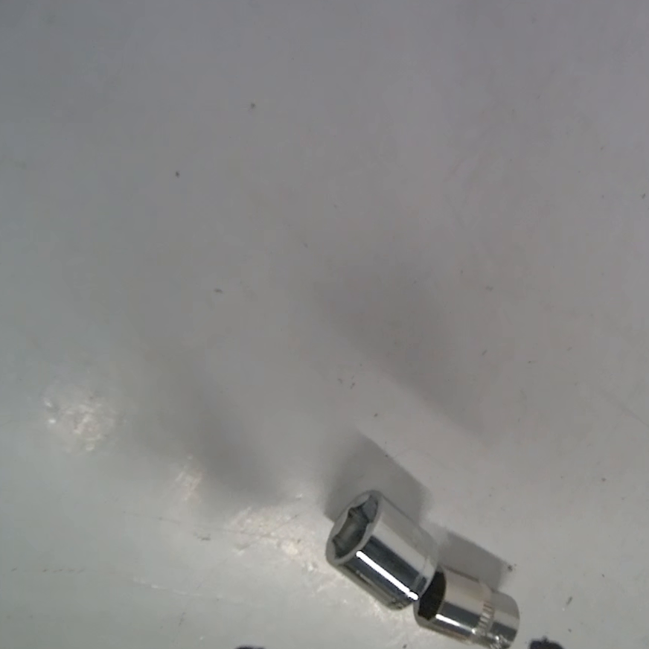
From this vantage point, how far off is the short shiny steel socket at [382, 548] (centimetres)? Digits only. 11.7
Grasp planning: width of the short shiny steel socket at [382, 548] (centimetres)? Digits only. 2.6
